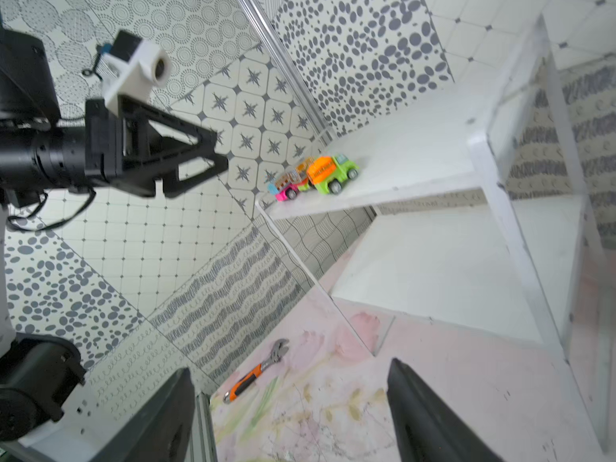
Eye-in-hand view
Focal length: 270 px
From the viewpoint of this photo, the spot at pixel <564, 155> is 324 mm away.
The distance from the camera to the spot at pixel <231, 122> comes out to 690 mm.
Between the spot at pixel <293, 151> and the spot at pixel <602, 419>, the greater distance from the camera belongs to the spot at pixel <293, 151>.
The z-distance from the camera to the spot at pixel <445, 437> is 67 mm.
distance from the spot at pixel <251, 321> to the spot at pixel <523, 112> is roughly 737 mm
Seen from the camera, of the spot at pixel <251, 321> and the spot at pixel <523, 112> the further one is the spot at pixel <251, 321>.
